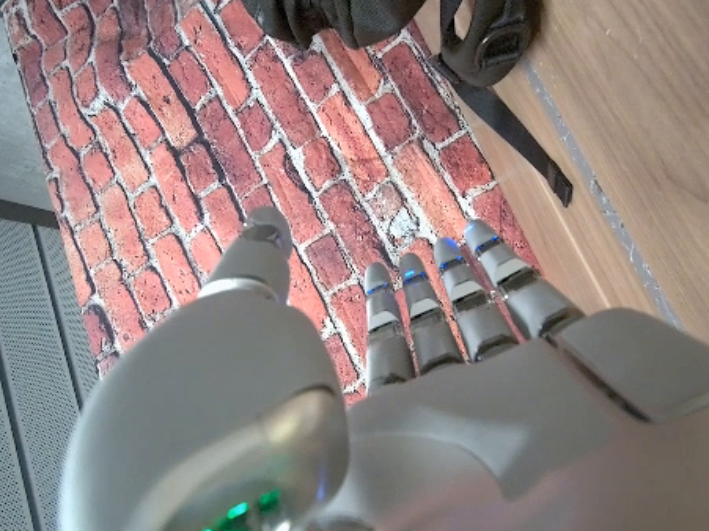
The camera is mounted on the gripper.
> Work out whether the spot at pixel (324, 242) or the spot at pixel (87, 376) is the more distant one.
The spot at pixel (87, 376) sits farther back.
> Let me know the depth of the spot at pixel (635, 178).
Around 20.2 cm.
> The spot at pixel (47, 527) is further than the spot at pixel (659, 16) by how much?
Around 107.0 cm deeper.
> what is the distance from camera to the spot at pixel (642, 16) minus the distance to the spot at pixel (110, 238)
-63.2 cm.
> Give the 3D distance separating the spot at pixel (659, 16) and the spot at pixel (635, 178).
8.9 cm
